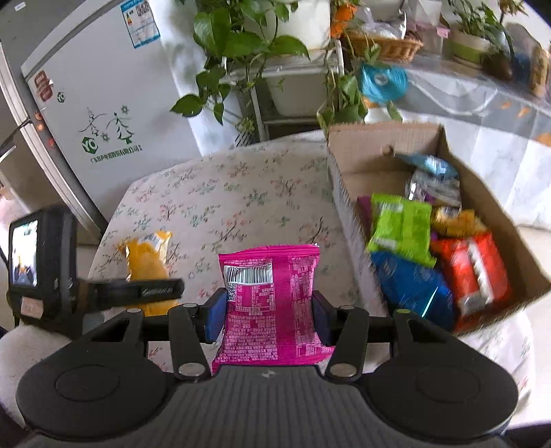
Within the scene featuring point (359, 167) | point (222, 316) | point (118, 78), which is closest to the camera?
point (222, 316)

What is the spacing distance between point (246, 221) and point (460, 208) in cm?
29.1

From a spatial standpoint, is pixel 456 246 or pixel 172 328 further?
pixel 456 246

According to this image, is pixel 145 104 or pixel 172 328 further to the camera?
pixel 145 104

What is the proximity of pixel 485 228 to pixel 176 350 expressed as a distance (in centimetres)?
29.2

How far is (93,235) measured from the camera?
80.4 centimetres

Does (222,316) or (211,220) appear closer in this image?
(222,316)

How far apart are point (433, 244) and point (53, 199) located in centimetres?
104.2

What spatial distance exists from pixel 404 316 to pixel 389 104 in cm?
53.1

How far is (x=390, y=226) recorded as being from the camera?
22.9 centimetres

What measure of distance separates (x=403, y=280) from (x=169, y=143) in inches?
20.32

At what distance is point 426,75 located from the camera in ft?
1.239

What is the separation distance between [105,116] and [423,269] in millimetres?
661

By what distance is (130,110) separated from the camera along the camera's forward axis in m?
0.451

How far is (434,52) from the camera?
0.485 m

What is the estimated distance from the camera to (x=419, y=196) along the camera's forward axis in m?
0.279

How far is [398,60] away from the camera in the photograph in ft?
1.406

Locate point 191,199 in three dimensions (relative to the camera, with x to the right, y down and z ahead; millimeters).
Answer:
(-130, -62, 422)

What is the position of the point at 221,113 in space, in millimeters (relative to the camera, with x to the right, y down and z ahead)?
(-113, -299, 570)

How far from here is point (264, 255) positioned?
0.485 ft

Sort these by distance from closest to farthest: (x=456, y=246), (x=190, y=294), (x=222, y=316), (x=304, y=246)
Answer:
1. (x=222, y=316)
2. (x=304, y=246)
3. (x=456, y=246)
4. (x=190, y=294)

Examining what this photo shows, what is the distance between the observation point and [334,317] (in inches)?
3.79

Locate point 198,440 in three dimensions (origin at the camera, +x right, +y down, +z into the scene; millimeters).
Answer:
(-13, 37, 34)
